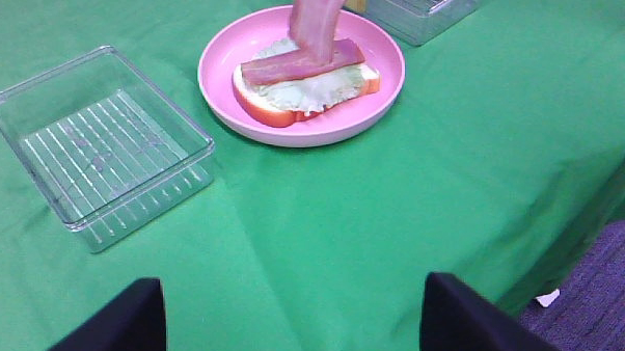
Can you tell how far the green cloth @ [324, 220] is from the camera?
Approx. 43.4 centimetres
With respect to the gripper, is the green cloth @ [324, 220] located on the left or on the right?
Right
